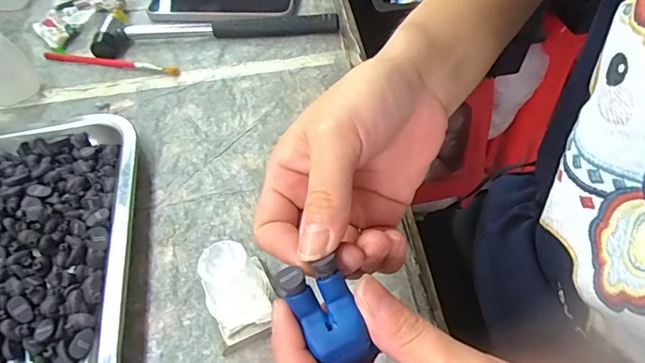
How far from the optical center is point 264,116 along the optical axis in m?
0.406

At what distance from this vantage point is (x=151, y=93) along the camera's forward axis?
1.448 ft

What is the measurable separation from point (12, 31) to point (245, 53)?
0.287m

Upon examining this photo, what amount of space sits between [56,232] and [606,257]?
13.38 inches

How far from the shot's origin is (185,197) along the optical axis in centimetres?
35.6

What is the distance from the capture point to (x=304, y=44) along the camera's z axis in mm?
473

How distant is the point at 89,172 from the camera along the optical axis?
368mm

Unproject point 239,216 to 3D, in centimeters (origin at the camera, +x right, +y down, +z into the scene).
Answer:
(-6.1, 2.6, 34.1)

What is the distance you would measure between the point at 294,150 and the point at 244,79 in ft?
0.837

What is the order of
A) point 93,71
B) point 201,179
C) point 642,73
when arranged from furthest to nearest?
point 93,71
point 201,179
point 642,73

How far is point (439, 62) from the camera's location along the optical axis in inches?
8.97

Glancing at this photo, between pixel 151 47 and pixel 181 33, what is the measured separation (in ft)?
0.115

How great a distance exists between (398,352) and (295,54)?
0.355 metres

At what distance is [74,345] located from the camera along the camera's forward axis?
0.903 feet

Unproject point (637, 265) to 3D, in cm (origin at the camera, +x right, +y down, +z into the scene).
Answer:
(14.0, 3.7, 20.7)

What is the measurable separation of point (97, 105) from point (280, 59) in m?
0.176

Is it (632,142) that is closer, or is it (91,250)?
(632,142)

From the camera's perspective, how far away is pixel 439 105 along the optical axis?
0.731 ft

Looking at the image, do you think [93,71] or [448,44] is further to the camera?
[93,71]

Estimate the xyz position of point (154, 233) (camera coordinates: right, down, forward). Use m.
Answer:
(-0.120, 0.038, 0.335)

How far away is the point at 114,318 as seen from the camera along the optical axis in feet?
0.917

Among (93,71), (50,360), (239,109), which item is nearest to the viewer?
(50,360)

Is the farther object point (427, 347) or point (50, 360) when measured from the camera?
point (50, 360)
